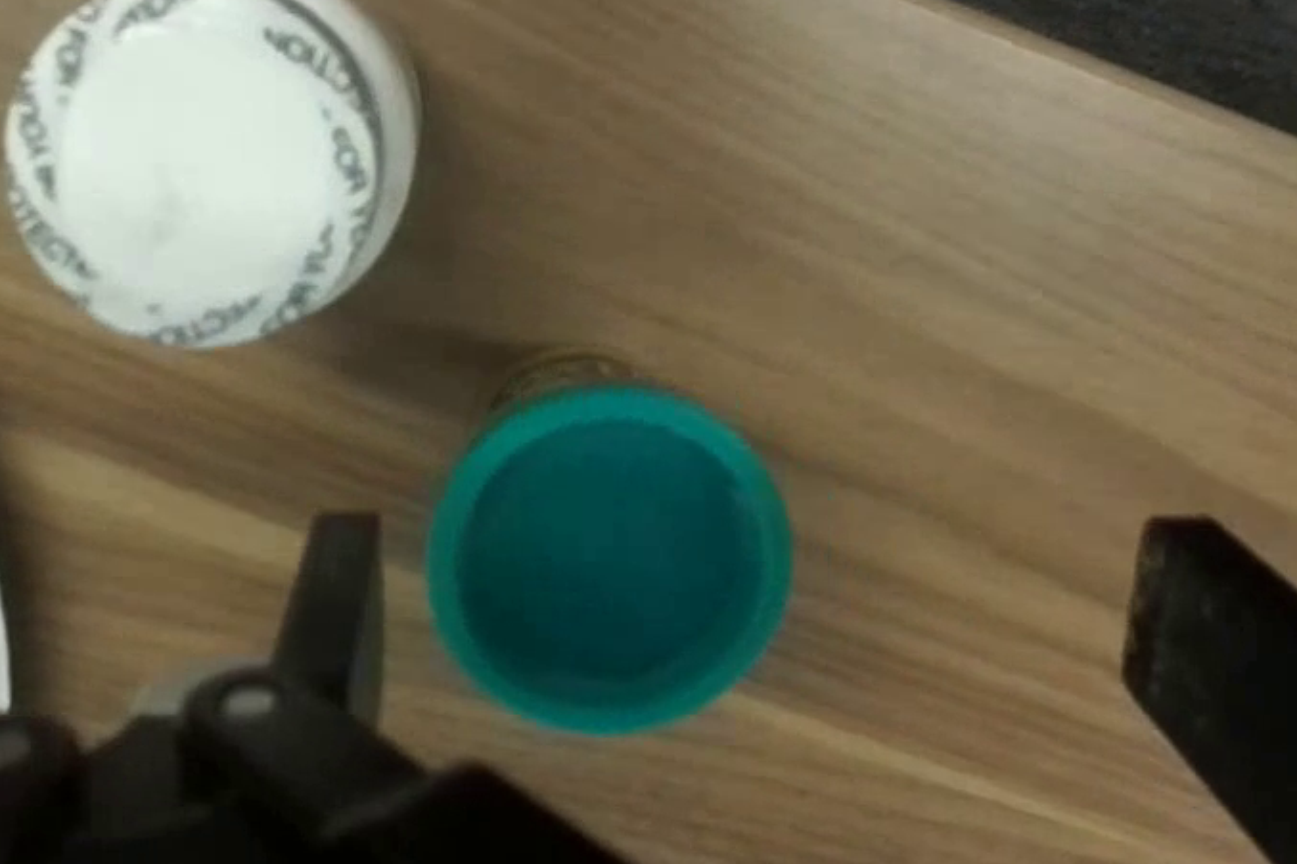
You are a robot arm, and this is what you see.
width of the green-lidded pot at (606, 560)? Best guess: 0.051 m.
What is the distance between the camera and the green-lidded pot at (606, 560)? Roughly 0.199 m.
